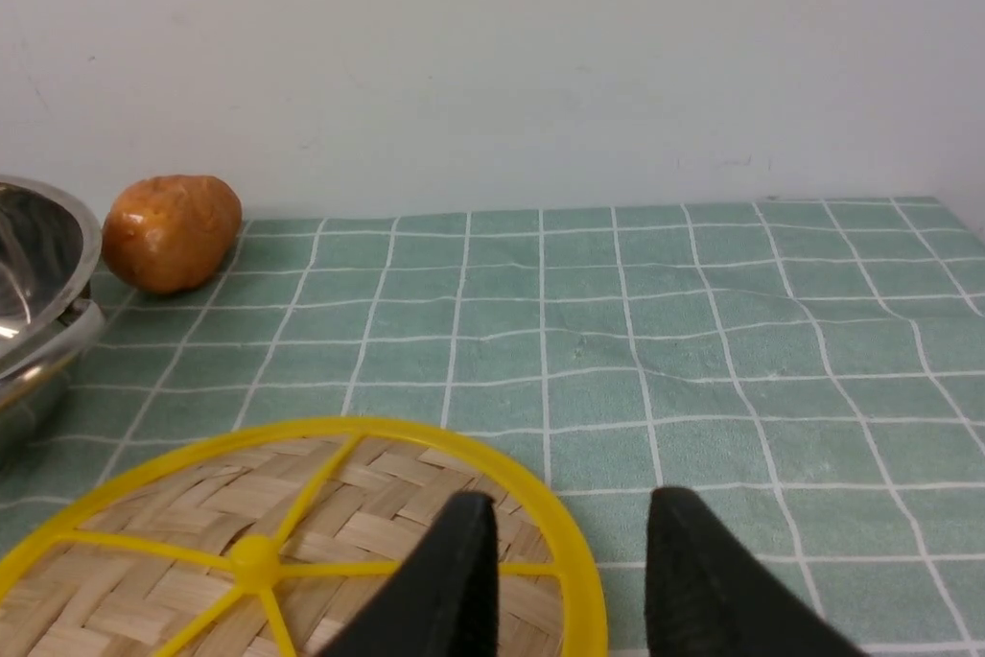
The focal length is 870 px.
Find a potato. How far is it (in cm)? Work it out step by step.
Location: (176, 214)
Edges: (172, 175), (172, 292)
Size in pixels = 292 - 175 = 117 px
True size ≈ 6.6 cm
Depth = focal length × true size / size in pixels = 870 × 6.6 / 117 = 49.1 cm
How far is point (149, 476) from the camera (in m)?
0.35
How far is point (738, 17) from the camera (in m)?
0.51
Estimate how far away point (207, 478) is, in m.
0.34
